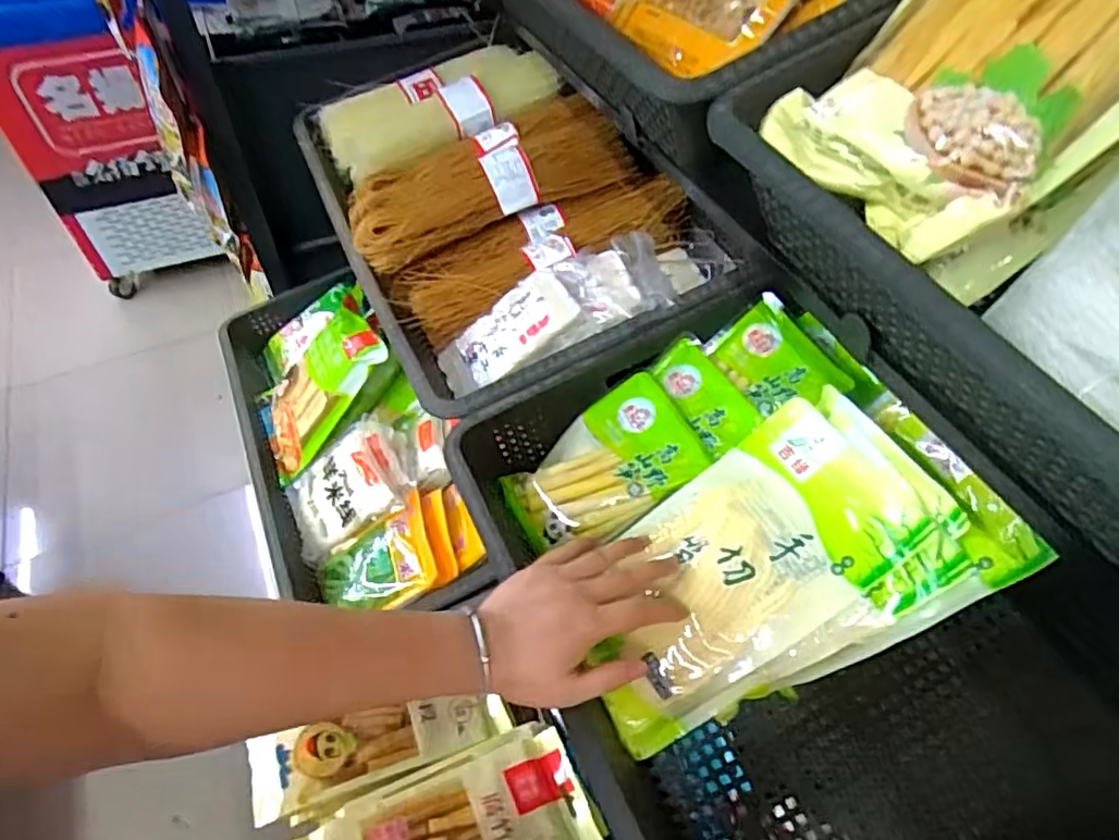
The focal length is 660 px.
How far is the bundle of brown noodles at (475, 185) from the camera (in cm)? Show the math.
Edge pixels: (352, 236), (617, 130)
Physical size ≈ 32.5 cm
Size in pixels = √((617 - 352)² + (236 - 130)²) = 285 px
Depth = focal length · physical size / size in pixels = 660 · 32.5 / 285 = 75.3 cm
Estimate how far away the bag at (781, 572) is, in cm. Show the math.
Edge pixels: (608, 706), (943, 488)
Physical size ≈ 30.2 cm
Size in pixels = √((943 - 608)² + (706 - 488)²) = 400 px
Depth = focal length · physical size / size in pixels = 660 · 30.2 / 400 = 49.8 cm
